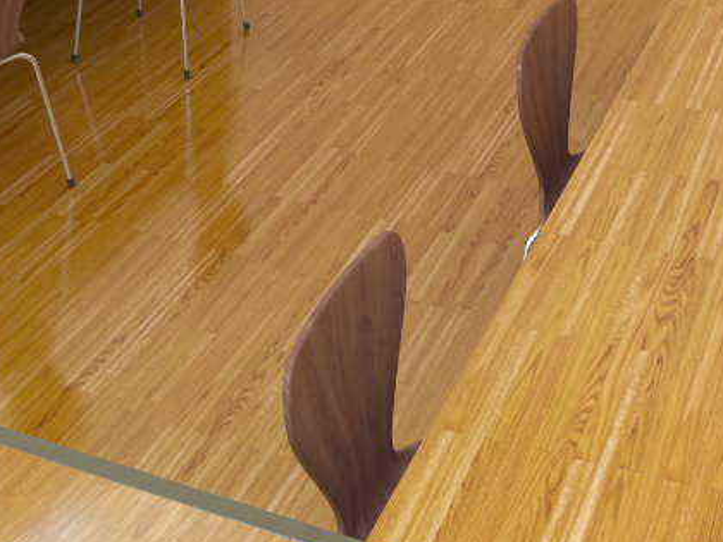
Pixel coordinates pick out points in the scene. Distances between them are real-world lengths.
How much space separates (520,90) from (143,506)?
129 cm

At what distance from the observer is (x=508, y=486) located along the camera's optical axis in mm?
1639

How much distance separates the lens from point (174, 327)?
305cm

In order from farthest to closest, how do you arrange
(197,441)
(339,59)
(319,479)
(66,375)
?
(339,59) → (66,375) → (197,441) → (319,479)

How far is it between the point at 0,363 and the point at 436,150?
1319mm

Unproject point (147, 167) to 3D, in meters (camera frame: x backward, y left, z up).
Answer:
(-3.70, 0.52, 0.25)

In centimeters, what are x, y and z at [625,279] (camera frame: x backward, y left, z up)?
(-202, -34, -1)

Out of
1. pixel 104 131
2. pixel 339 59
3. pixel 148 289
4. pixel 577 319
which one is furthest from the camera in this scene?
pixel 339 59

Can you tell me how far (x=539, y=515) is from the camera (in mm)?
1598

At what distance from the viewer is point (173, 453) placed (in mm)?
2691

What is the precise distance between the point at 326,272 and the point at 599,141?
99cm

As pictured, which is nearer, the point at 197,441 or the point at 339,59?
the point at 197,441

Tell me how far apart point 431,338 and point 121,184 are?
0.98m

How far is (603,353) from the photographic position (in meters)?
1.87

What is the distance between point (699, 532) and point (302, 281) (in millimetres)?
1722

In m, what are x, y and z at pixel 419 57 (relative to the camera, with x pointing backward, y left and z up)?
(-4.33, -0.16, 0.61)

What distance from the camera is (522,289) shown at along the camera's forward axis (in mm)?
1995

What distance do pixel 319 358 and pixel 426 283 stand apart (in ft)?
4.81

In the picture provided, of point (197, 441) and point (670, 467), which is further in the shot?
point (197, 441)

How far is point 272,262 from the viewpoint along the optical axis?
3.29 m

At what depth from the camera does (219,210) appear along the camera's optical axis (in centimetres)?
350

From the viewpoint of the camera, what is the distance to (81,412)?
2795 mm

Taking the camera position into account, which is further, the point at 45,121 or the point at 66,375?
the point at 45,121
